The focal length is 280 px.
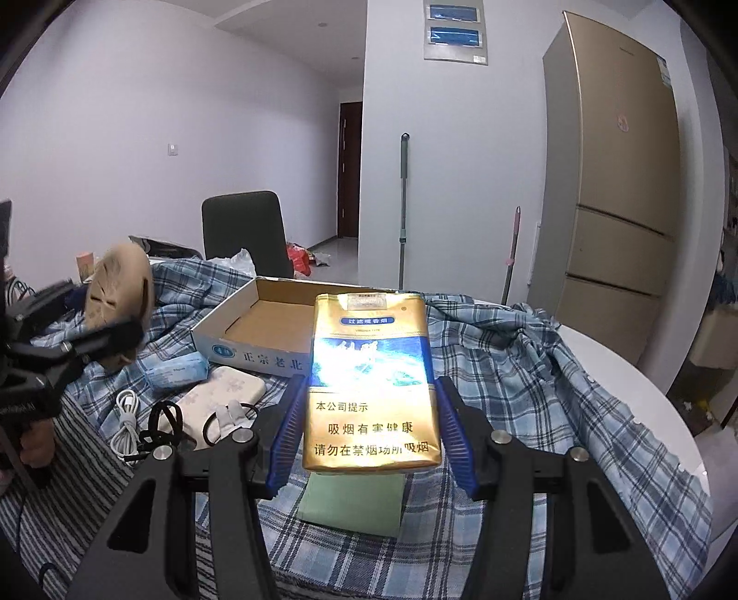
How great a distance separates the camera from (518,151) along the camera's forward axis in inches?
42.49

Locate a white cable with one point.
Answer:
(127,425)

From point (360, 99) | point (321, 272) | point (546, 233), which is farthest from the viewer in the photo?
point (360, 99)

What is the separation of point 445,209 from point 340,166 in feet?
10.386

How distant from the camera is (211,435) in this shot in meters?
0.203

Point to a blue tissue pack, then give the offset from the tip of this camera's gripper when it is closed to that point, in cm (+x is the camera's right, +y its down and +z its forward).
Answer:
[178, 372], offset (-20.2, 3.1, 11.7)

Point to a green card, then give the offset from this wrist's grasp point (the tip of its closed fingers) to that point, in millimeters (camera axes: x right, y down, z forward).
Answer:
(355,503), offset (-9, 100, 35)

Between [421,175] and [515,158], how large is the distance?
0.491 meters

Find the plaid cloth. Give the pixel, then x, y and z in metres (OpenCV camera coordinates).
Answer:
(531,393), at (0.176, 0.091, 0.260)

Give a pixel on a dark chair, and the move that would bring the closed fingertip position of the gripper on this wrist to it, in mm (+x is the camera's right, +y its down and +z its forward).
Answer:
(245, 231), offset (-520, -361, 961)

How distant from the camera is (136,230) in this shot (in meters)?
1.269

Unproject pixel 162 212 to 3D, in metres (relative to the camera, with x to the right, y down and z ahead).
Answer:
(-1.359, -0.634, 1.438)

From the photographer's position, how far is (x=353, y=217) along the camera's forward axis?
4.167 m

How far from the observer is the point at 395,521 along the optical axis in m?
0.151

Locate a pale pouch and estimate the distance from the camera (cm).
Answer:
(222, 397), 24.8 cm

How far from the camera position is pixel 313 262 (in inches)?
123.91

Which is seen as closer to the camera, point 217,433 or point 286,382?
point 217,433

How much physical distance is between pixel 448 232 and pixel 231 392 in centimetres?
131.3

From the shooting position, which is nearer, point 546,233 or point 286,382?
point 286,382

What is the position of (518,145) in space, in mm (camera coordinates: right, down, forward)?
(731, -791, 1065)

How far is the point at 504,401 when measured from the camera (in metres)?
0.272

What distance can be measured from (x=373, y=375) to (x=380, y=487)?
0.123m

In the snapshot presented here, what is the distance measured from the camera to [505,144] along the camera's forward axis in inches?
42.79
